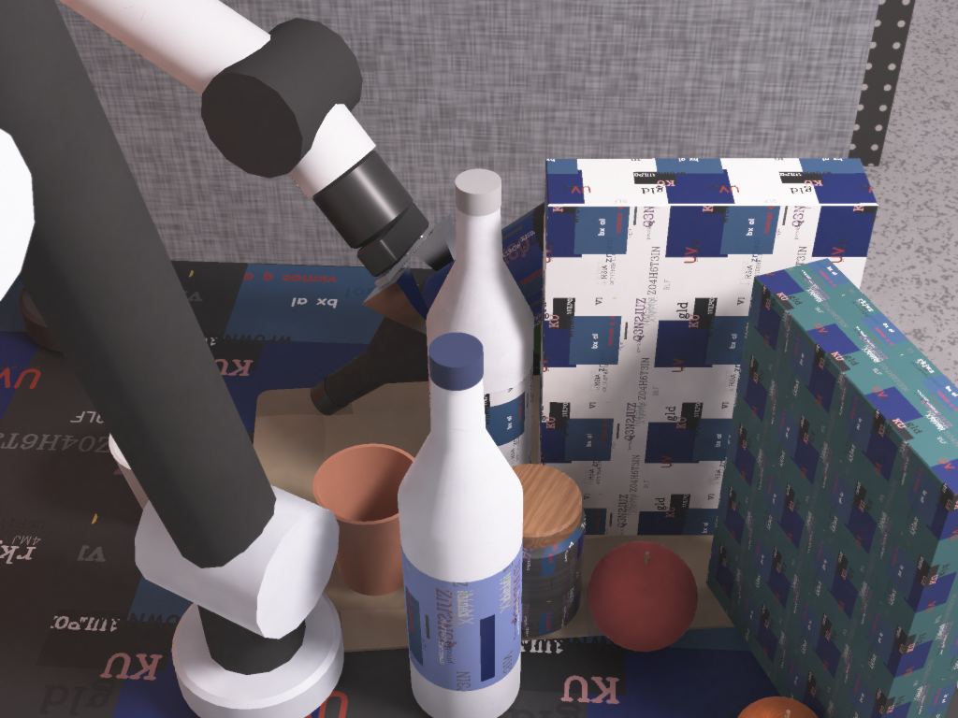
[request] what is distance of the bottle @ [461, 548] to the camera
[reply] 76.2 centimetres
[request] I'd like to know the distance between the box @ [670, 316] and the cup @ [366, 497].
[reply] 27.5 centimetres
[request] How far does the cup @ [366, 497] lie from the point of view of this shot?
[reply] 98.0 centimetres
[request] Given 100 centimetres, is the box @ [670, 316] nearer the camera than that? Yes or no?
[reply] yes
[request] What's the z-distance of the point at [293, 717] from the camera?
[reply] 87.4 centimetres
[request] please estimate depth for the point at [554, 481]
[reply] 90.1 centimetres
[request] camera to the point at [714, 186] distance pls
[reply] 82.4 centimetres
